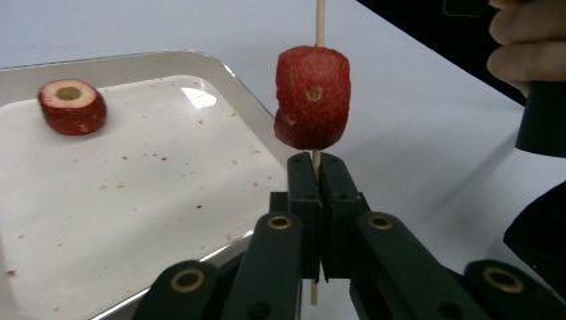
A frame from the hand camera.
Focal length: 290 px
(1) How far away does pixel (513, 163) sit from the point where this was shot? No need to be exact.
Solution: 10 inches
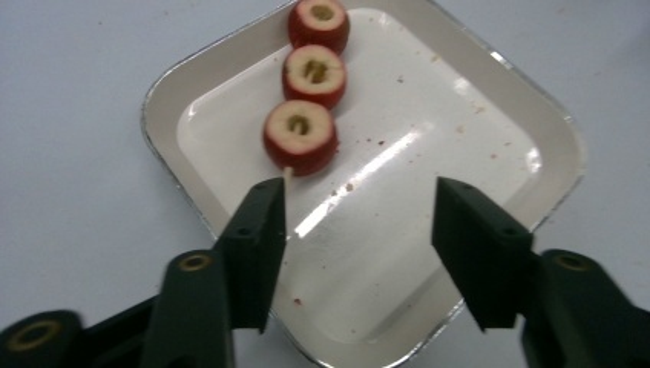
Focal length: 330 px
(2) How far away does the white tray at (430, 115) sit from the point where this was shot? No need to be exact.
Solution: 6 inches
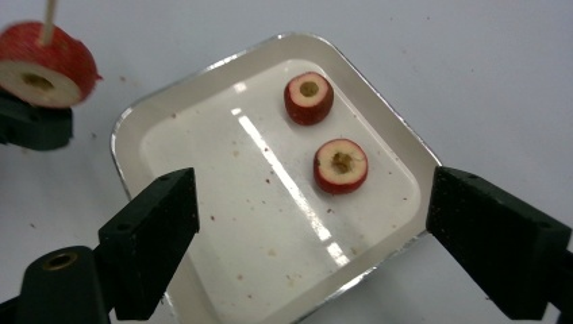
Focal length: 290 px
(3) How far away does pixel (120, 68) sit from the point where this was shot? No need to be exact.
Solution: 8 inches
